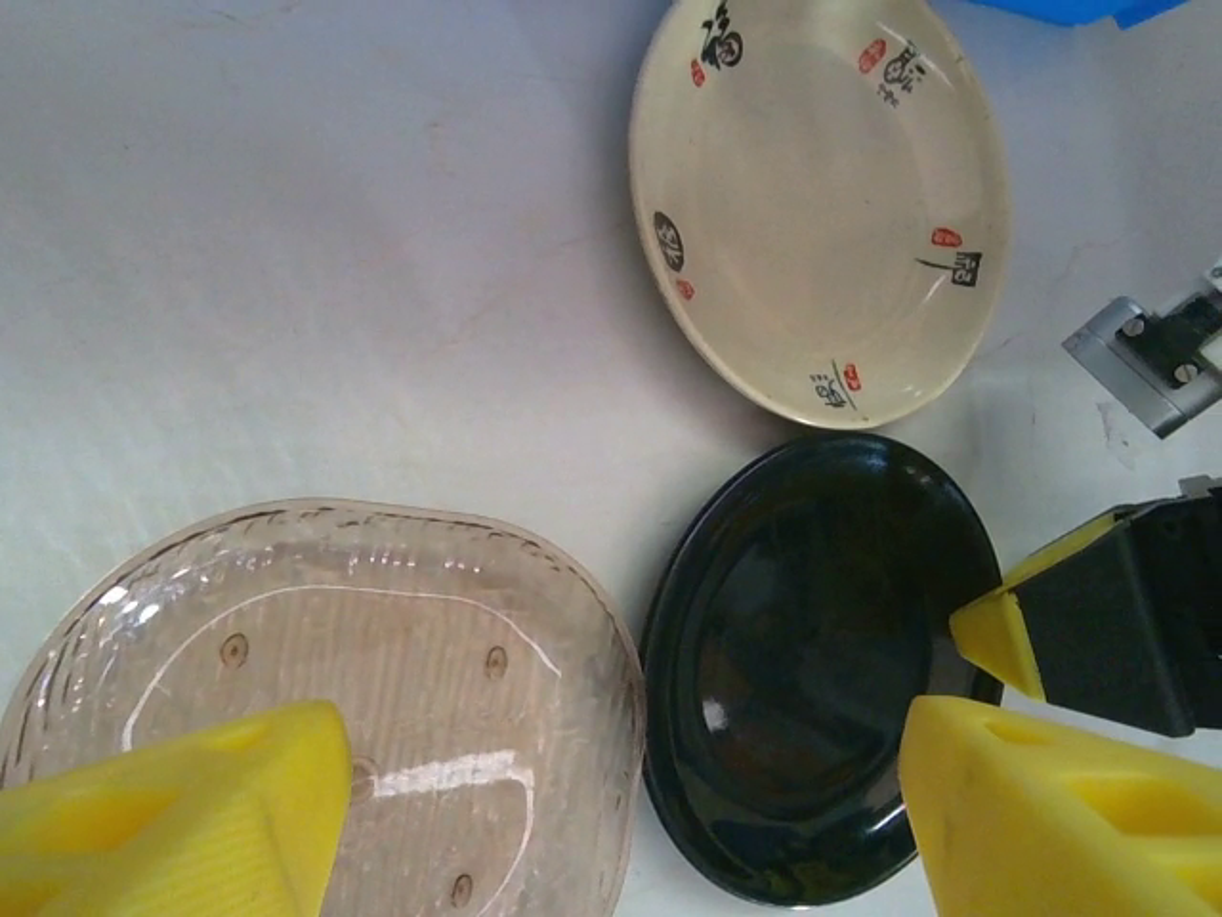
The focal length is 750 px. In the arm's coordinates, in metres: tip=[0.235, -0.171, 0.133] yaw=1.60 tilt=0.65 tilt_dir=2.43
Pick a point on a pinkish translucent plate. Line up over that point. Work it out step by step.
Pinkish translucent plate: pixel (411, 692)
Spot straight below the gripper: (424, 600)
Gap right in the image ≈ -0.004 m
Gap up in the image ≈ -0.024 m
Image right, in the arm's axes = (cos(yaw), sin(yaw)) = (cos(1.60), sin(1.60)) = (-0.029, 1.000)
Image up, in the arm's axes = (-sin(yaw), cos(yaw)) = (-1.000, -0.029)
Move = gap right · image right + gap up · image up = -0.004 · (-0.029, 1.000) + (-0.024) · (-1.000, -0.029) = (0.024, -0.003) m
New position = tip + move = (0.235, -0.171) + (0.024, -0.003) = (0.259, -0.174) m
Distance to move = √(0.024² + (-0.003)²) = 0.024 m
Lined up before moving (within 0.02 m)? 0.024 ≥ 0.02, so no
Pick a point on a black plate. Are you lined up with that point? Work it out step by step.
Black plate: pixel (821, 669)
Spot straight below the gripper: (424, 600)
Gap right in the image ≈ 0.126 m
Gap up in the image ≈ -0.034 m
Image right, in the arm's axes = (cos(yaw), sin(yaw)) = (cos(1.60), sin(1.60)) = (-0.029, 1.000)
Image up, in the arm's axes = (-sin(yaw), cos(yaw)) = (-1.000, -0.029)
Move = gap right · image right + gap up · image up = 0.126 · (-0.029, 1.000) + (-0.034) · (-1.000, -0.029) = (0.030, 0.127) m
New position = tip + move = (0.235, -0.171) + (0.030, 0.127) = (0.265, -0.044) m
Distance to move = √(0.030² + 0.127²) = 0.130 m
Lined up (within 0.02 m)? 0.130 ≥ 0.02, so no
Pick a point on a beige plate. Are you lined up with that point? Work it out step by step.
Beige plate: pixel (821, 201)
Spot straight below the gripper: (424, 600)
Gap right in the image ≈ 0.131 m
Gap up in the image ≈ 0.120 m
Image right, in the arm's axes = (cos(yaw), sin(yaw)) = (cos(1.60), sin(1.60)) = (-0.029, 1.000)
Image up, in the arm's axes = (-sin(yaw), cos(yaw)) = (-1.000, -0.029)
Move = gap right · image right + gap up · image up = 0.131 · (-0.029, 1.000) + 0.120 · (-1.000, -0.029) = (-0.124, 0.128) m
New position = tip + move = (0.235, -0.171) + (-0.124, 0.128) = (0.111, -0.043) m
Distance to move = √((-0.124)² + 0.128²) = 0.178 m
Lined up (within 0.02 m)? 0.178 ≥ 0.02, so no
